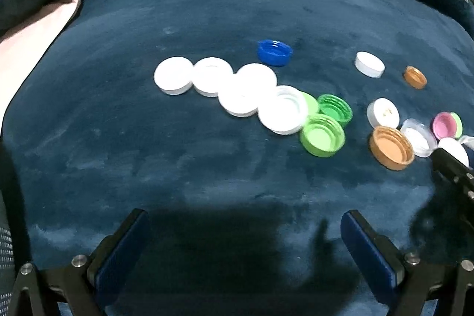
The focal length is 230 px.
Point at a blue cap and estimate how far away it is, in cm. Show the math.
Location: (274, 51)
Opposite edges: (257, 50), (291, 57)
Span in pixels = √((291 - 257)² + (57 - 50)²) = 35 px
Real span ≈ 3.0 cm
Depth = focal length · real span / span in pixels = 230 · 3.0 / 35 = 19.7 cm
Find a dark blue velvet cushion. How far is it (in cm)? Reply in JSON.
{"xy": [212, 11], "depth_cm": 24.4}
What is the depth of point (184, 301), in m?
0.11
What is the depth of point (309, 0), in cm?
27.7
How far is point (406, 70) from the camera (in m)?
0.21
